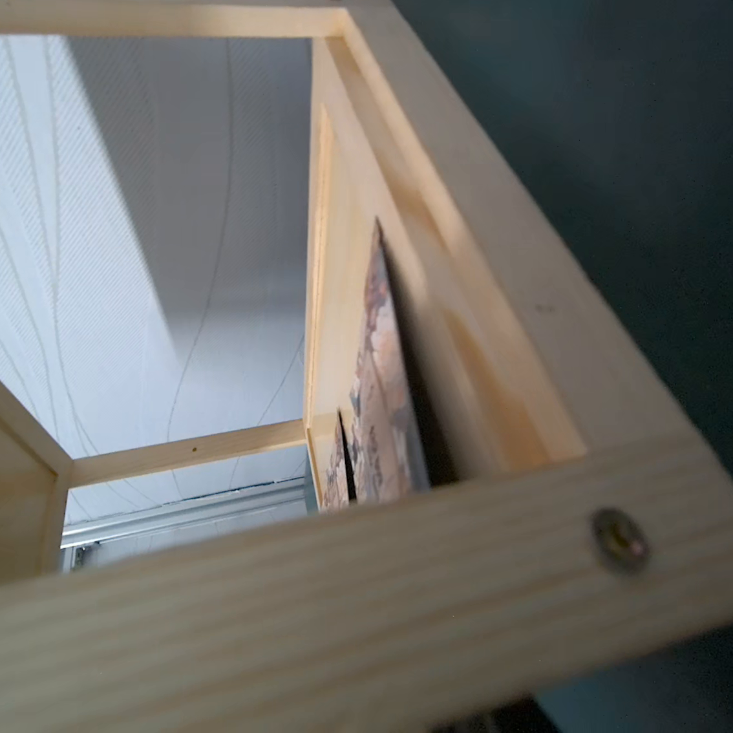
Operator: What's the remaining forward stroke to the brown tea bag located at (381, 395) in cm? A rough figure will do.
Robot: 4 centimeters ahead.
Operator: Should the arm shift up or down, in the image from its camera, to be aimed at the brown tea bag located at (381, 395)?
Robot: Up in the wrist-cam view.
Operator: which way to nudge the arm for the brown tea bag located at (381, 395), left or right
Robot: I'd say right.
